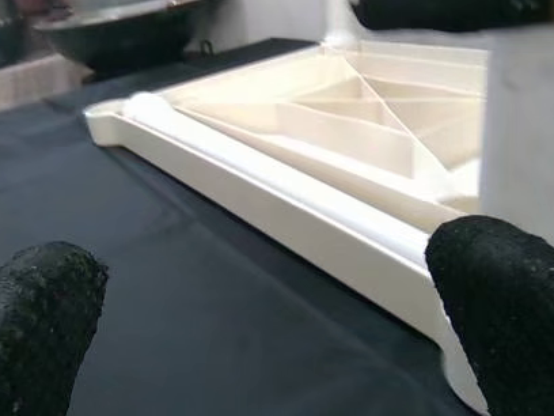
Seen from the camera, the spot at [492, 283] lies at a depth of 8.4 centimetres.
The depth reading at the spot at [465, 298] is 9.1 centimetres.
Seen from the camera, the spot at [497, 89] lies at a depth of 16.0 centimetres.
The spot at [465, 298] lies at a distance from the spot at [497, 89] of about 9.0 centimetres.
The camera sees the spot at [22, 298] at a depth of 7.3 centimetres.
